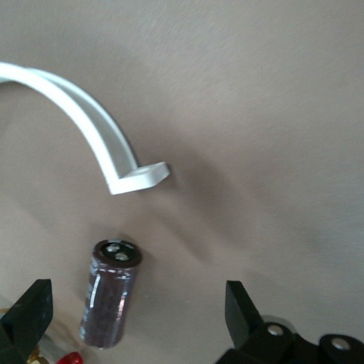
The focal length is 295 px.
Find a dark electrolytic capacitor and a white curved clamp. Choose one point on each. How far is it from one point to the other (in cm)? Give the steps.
Dark electrolytic capacitor: at (111, 291), depth ≈ 17.0 cm
White curved clamp: at (143, 174), depth ≈ 14.8 cm
Gap across the image ≈ 7.0 cm
Depth gap = 17.0 − 14.8 = 2.2 cm
Distance = √(gap across the image² + depth gap²) = √(7.0² + 2.2²) = 7.3 cm
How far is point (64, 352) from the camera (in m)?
0.226
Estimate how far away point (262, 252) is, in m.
0.167
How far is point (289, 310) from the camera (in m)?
0.171
